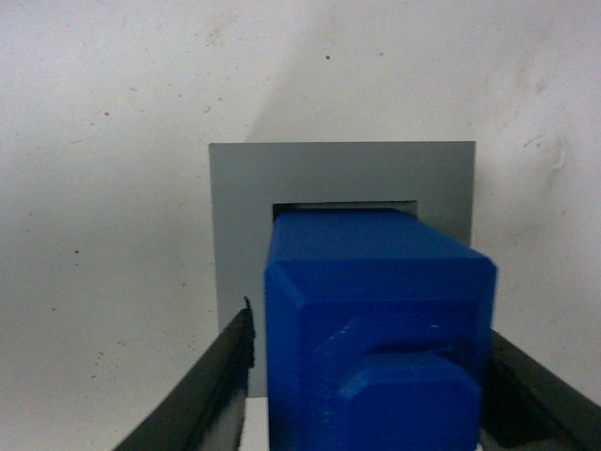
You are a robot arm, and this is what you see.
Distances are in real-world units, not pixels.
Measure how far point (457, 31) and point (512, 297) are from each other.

0.157 m

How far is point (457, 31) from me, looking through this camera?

0.201 m

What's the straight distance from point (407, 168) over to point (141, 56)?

0.150 m

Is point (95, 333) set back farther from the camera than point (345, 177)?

yes

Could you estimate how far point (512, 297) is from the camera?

0.226 m

